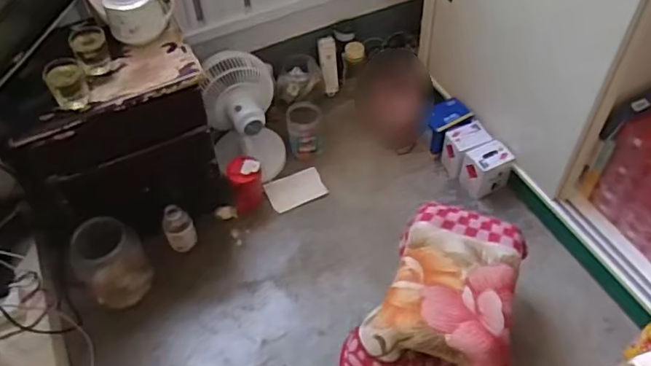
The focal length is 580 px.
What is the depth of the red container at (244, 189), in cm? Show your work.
Opposite edges: (241, 156), (246, 213)
Actual size ≈ 15.9 cm
Size in pixels = sqrt((246 - 241)^2 + (213 - 156)^2) = 57 px
Distance from the camera = focal length * actual size / size in pixels = 580 * 15.9 / 57 = 161.8 cm
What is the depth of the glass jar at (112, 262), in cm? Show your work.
Opposite edges: (112, 217), (112, 309)
Actual size ≈ 22.4 cm
Size in pixels = 309 - 217 = 92 px
Distance from the camera = focal length * actual size / size in pixels = 580 * 22.4 / 92 = 141.2 cm
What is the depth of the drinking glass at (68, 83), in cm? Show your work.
Opposite edges: (65, 57), (65, 110)
Actual size ≈ 10.7 cm
Size in pixels = 110 - 57 = 53 px
Distance from the camera = focal length * actual size / size in pixels = 580 * 10.7 / 53 = 117.1 cm
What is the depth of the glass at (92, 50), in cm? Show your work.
Opposite edges: (89, 25), (89, 75)
Actual size ≈ 10.8 cm
Size in pixels = 75 - 25 = 50 px
Distance from the camera = focal length * actual size / size in pixels = 580 * 10.8 / 50 = 125.3 cm
